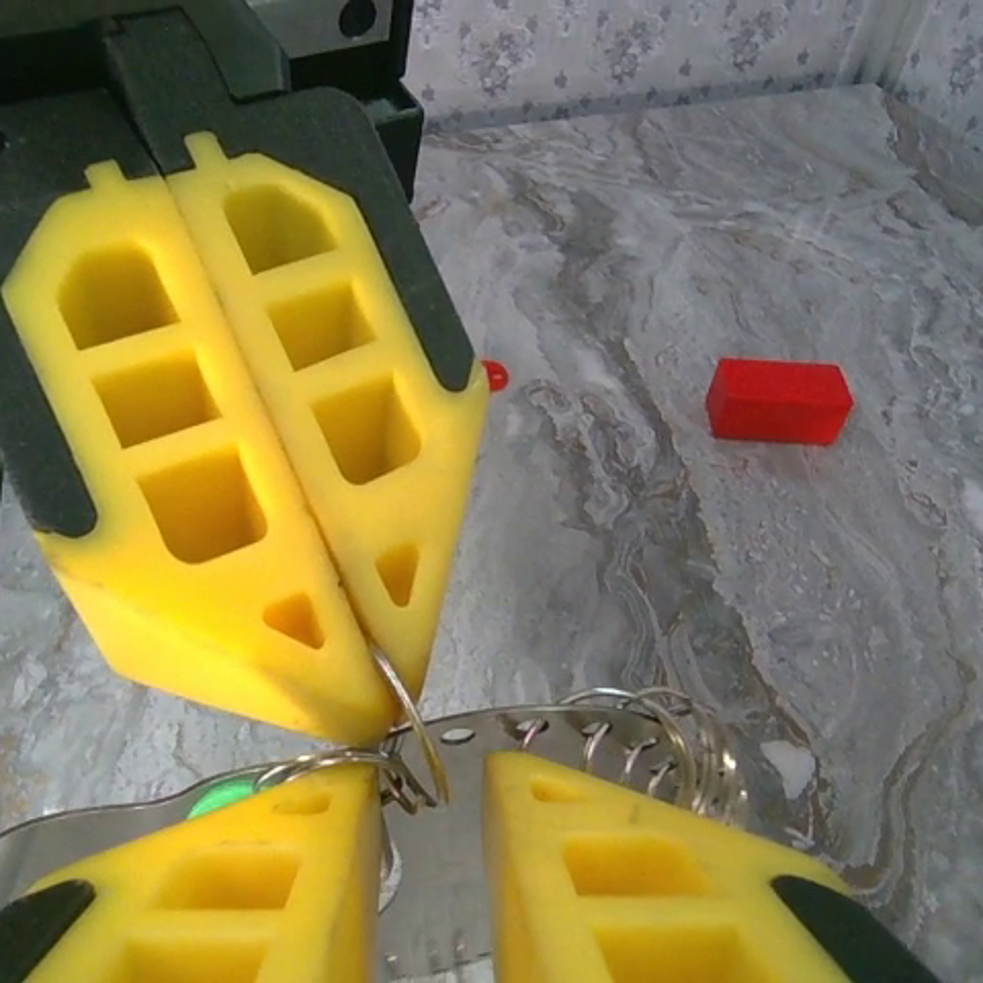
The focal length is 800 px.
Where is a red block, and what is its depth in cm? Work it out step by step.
Pixel: (760, 400)
Endpoints: (777, 441), (782, 364)
Apparent size = sqrt((782 - 777)^2 + (441 - 364)^2) = 77 px
Actual size ≈ 3.8 cm
Distance from the camera = focal length * actual size / apparent size = 800 * 3.8 / 77 = 39.5 cm
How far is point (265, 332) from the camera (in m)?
0.08
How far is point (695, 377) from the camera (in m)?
0.44
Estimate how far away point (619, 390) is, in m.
0.43
